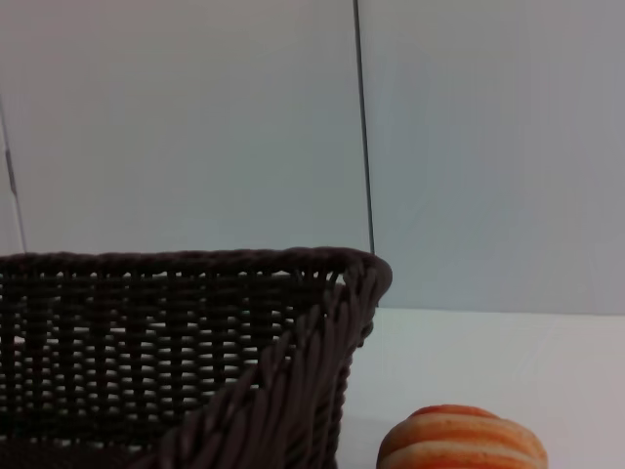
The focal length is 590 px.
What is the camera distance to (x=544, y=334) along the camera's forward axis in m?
0.495

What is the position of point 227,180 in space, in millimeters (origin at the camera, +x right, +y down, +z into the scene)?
(-91, -55, 581)

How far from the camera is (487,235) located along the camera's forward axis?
1.698 feet

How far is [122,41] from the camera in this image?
569 mm

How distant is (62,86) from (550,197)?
479 mm

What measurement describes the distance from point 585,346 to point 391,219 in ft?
0.621

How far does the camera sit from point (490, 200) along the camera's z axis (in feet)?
1.660

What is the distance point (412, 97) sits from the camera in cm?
49.6

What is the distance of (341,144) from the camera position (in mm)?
532

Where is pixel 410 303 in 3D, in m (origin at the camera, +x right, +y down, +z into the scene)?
(0.087, 0.064, 0.561)

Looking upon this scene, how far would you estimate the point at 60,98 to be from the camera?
2.000 ft

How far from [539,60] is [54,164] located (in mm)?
490

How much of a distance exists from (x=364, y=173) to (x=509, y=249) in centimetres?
14.2

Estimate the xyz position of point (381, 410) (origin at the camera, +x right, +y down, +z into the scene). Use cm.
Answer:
(4.5, 12.5, 42.5)

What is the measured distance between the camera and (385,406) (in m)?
0.429

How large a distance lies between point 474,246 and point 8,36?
0.506m

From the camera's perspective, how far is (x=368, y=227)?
1.795ft

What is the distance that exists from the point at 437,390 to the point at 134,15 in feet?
1.407
